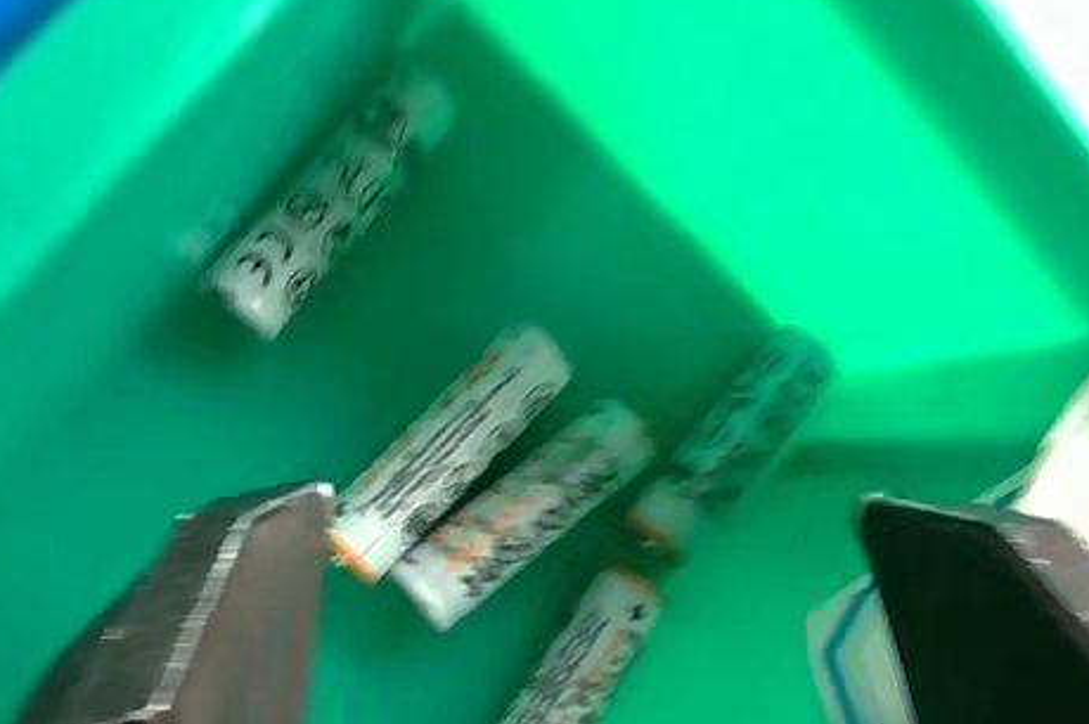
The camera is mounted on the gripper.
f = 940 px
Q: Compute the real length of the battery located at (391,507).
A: about 7.3 centimetres
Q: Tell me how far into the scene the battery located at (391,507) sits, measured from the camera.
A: about 21.4 centimetres
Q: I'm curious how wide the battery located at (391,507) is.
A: about 1.9 centimetres
